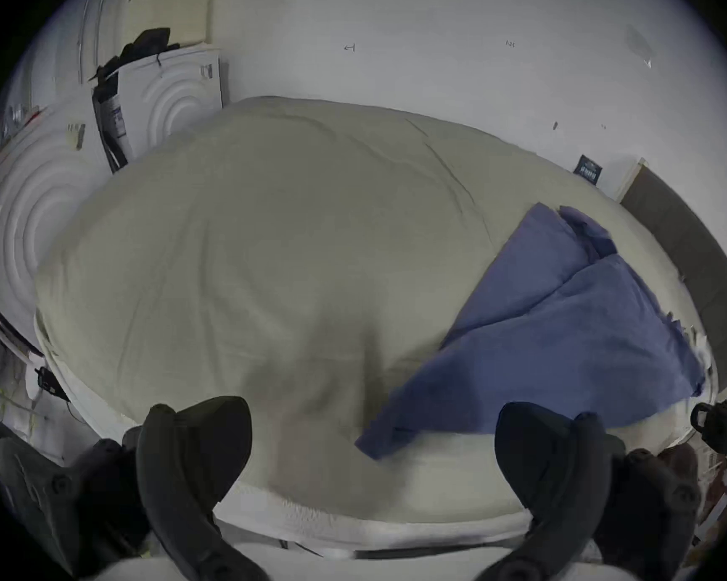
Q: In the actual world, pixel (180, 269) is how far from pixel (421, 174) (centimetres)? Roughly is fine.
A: 37 cm
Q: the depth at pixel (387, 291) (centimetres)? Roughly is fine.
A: 21 cm
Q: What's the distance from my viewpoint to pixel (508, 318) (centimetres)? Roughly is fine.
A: 20 cm
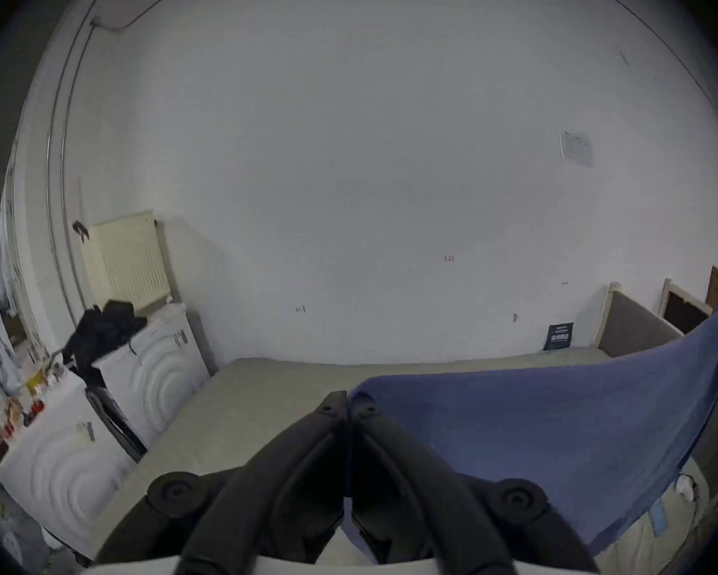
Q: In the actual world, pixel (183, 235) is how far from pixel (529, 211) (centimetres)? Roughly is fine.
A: 159 cm
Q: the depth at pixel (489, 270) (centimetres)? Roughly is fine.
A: 92 cm
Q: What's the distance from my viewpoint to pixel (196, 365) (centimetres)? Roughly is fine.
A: 104 cm
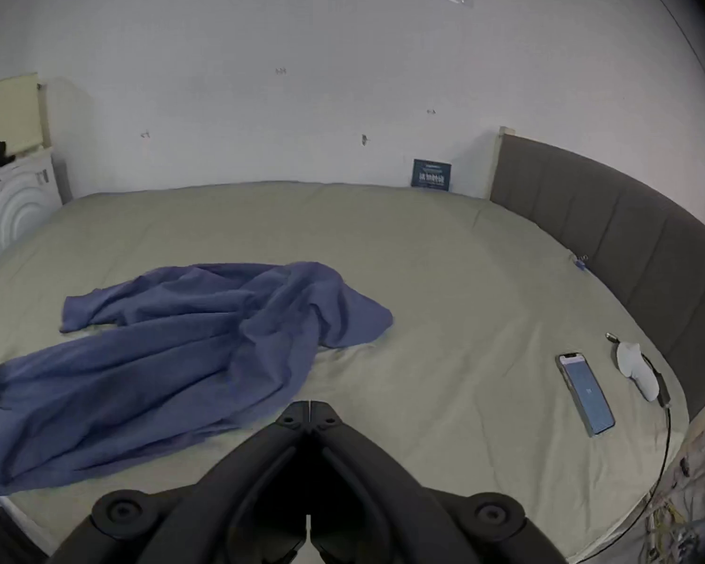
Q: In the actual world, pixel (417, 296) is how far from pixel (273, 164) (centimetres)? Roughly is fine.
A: 88 cm
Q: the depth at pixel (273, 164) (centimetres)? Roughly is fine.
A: 101 cm
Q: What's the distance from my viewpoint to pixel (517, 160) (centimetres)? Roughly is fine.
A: 84 cm
